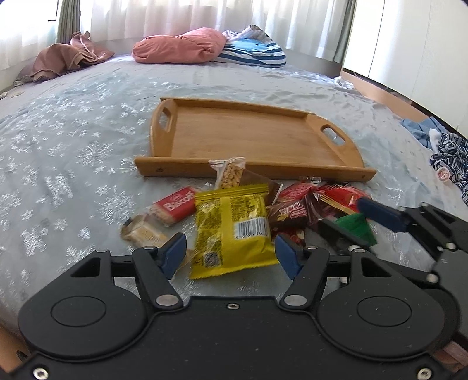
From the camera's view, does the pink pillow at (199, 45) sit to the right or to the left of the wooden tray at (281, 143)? left
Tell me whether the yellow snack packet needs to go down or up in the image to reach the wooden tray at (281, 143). up
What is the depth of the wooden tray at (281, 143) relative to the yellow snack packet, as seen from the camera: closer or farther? farther
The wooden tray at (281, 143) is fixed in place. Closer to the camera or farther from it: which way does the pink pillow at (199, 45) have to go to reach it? closer
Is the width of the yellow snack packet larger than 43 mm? yes
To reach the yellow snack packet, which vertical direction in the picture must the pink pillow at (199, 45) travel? down
